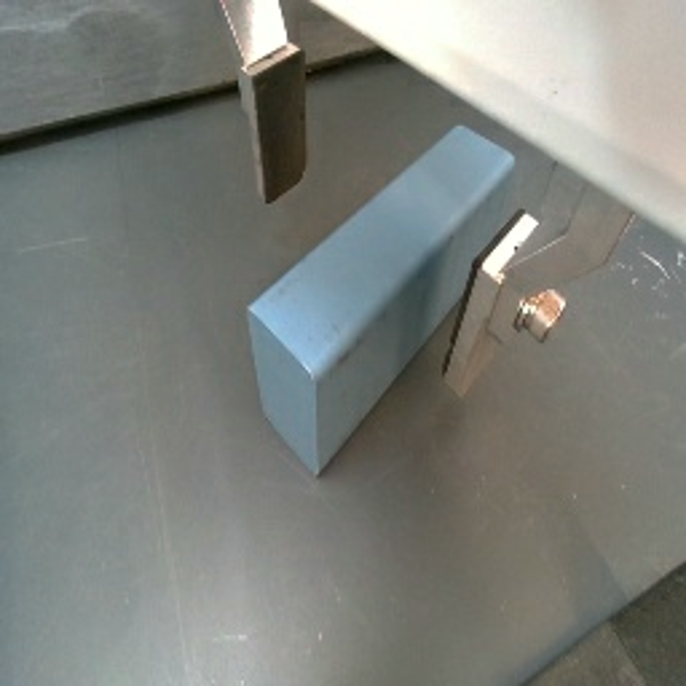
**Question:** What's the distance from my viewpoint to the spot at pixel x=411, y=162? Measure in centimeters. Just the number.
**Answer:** 21.5

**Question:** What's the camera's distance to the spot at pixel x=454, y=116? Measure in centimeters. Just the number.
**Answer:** 23.9

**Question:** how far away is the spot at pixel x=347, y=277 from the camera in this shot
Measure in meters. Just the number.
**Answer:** 0.115

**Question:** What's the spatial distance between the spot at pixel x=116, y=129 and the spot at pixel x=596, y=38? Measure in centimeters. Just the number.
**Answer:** 23.9

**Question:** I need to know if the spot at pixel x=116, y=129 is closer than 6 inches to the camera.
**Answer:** No.

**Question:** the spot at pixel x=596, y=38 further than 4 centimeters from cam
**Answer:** Yes.

